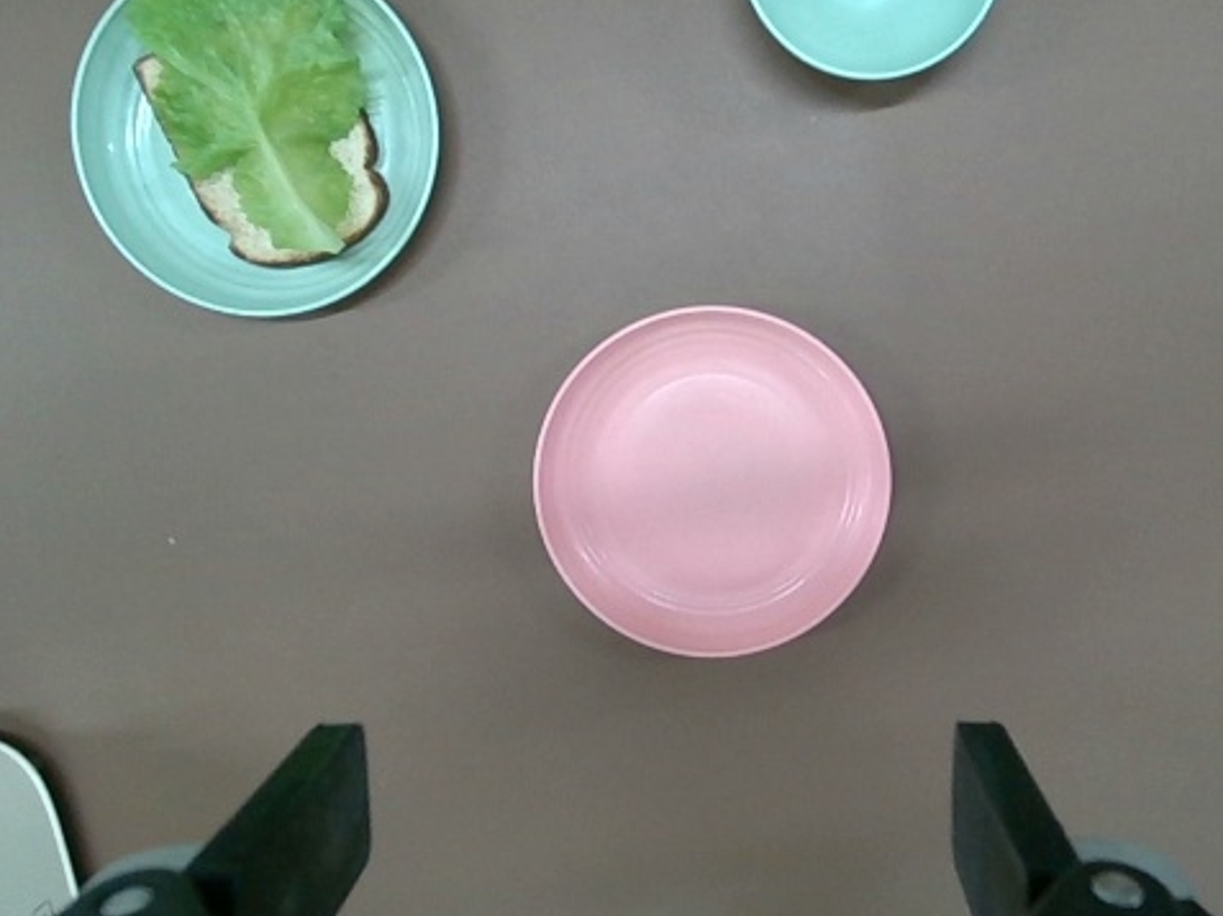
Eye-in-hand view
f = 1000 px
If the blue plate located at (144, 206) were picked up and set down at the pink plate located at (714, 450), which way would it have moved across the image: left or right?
Right

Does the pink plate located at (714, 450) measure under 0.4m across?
Yes

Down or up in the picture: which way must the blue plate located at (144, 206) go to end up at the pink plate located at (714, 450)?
Down

